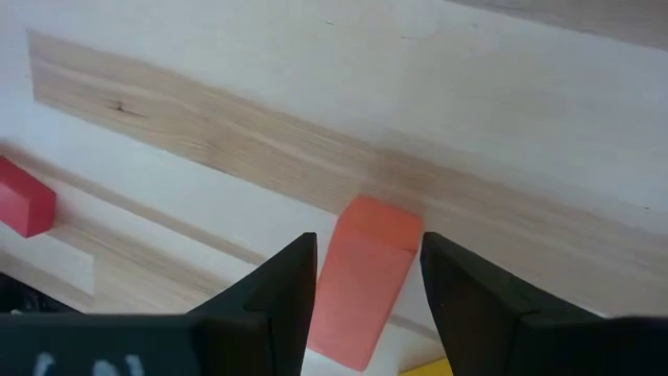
I need the approach-axis distance from the fingertips to the red block at pixel x=26, y=196. [cm]
Answer: Approximately 7.3 centimeters.
What's the approach distance from the fingertips to the orange block at pixel x=374, y=243 in cm?
Answer: Approximately 0.5 centimeters.
Left or right: where is the red block at pixel x=26, y=196 relative to the jaws?
Answer: Left.
Estimate how far the orange block at pixel x=374, y=243 sits to the left or right of the gripper tips. [cm]
Answer: Right by 0.2 centimeters.
